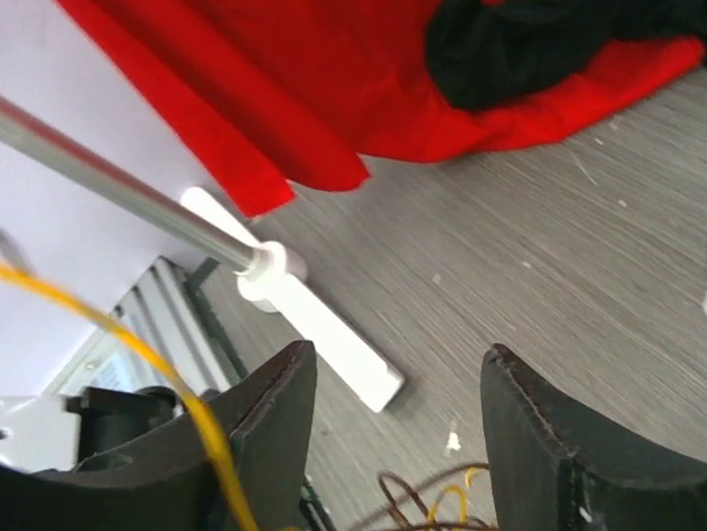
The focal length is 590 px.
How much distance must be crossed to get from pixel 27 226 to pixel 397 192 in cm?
36.3

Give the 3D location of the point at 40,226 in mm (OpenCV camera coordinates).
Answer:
(-303, -37, 599)

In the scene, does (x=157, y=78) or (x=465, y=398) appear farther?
(x=465, y=398)

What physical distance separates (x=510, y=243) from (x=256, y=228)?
28.2cm

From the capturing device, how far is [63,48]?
0.530 metres

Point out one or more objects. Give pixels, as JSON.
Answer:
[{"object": "yellow strand", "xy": [82, 312]}]

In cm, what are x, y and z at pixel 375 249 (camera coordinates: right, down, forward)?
(2.0, -1.2, 48.4)

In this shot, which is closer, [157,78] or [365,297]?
[157,78]

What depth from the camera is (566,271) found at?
14.64 inches

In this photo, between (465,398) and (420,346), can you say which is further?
(420,346)

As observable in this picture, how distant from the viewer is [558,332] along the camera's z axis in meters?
0.357

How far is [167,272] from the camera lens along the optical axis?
25.63 inches

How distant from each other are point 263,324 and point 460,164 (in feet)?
0.719

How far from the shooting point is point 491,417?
0.405 ft

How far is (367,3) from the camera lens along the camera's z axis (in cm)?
41.0

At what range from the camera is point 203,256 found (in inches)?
26.08

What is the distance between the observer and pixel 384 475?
1.267 feet

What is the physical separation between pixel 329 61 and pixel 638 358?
0.861ft
